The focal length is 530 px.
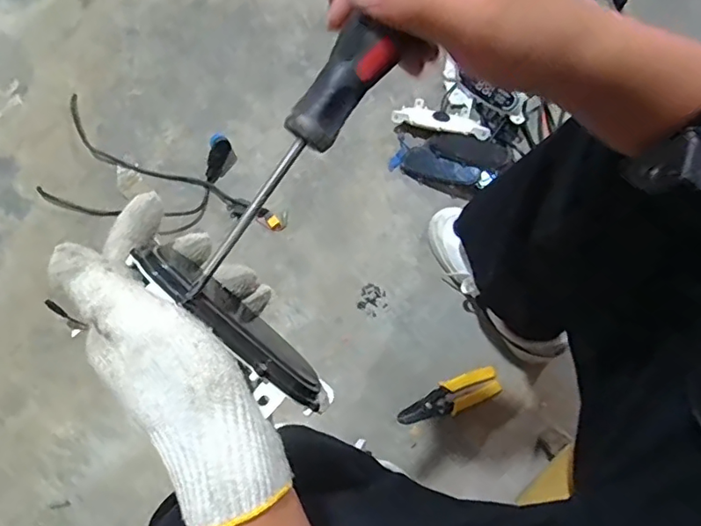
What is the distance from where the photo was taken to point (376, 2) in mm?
238

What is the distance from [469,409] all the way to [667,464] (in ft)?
1.29

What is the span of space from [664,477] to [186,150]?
782 millimetres

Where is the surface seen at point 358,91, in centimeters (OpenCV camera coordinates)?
(0.4, -8.5, 26.6)

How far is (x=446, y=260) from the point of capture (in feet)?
2.76

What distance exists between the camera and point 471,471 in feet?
2.62

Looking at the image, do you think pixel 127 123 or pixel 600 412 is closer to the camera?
pixel 600 412

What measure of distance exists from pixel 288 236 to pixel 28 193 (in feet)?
1.46

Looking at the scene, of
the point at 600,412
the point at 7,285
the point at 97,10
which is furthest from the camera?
the point at 97,10

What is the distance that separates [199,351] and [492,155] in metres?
0.71

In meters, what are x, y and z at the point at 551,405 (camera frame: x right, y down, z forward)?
(0.308, 0.221, 0.836)

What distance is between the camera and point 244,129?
884 millimetres

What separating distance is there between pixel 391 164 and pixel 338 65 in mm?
648

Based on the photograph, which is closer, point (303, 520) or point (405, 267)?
point (303, 520)

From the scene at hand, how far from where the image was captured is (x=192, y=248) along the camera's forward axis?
0.32 meters

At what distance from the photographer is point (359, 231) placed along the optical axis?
872mm

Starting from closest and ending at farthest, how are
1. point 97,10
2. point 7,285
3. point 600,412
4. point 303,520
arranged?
point 303,520
point 600,412
point 7,285
point 97,10

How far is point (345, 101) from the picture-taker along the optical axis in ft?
0.87

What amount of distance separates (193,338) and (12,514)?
76.1cm

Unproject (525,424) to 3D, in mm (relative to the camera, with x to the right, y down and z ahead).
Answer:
(266, 247, 825)

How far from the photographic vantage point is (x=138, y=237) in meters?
0.29

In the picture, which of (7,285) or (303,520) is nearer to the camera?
(303,520)

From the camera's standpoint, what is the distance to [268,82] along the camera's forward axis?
90.6 centimetres
